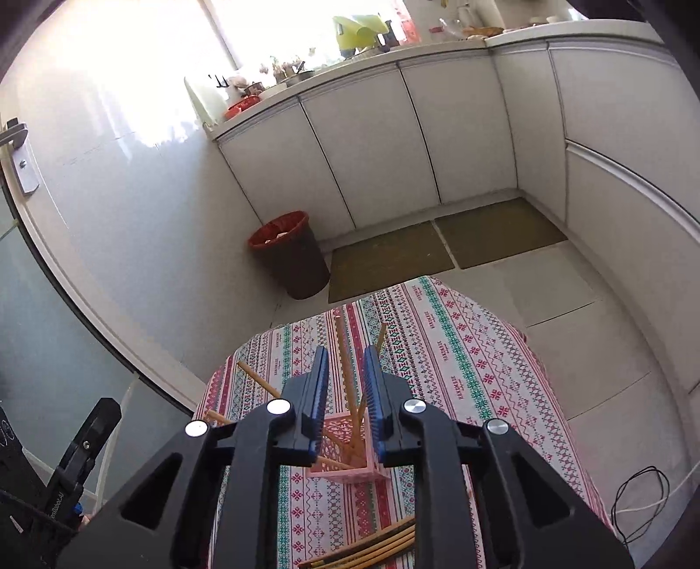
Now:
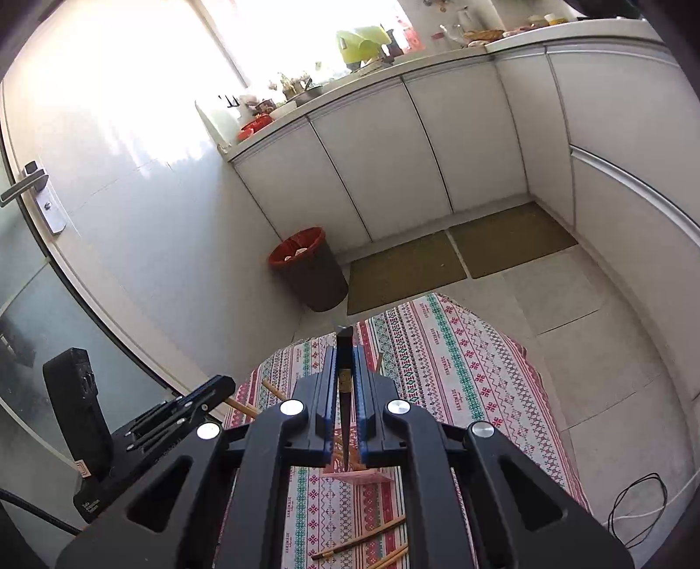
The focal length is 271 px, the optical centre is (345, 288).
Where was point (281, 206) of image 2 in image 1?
[264, 189]
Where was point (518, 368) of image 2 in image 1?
[521, 353]
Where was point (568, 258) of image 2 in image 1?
[558, 253]
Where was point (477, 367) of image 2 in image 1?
[478, 352]
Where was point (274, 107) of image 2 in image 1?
[263, 90]
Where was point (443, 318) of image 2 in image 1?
[438, 301]
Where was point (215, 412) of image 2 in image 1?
[186, 401]
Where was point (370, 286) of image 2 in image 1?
[353, 275]
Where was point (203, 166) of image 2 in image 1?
[186, 143]
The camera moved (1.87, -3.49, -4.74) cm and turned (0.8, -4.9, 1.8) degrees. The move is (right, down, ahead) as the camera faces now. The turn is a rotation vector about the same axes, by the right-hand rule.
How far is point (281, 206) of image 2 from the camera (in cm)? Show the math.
In image 1: (264, 189)
Lens distortion: too large to triangulate
Depth ≈ 117.3 cm
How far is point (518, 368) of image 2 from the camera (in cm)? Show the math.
In image 1: (521, 353)
Lens distortion: too large to triangulate
Depth ≈ 36.6 cm
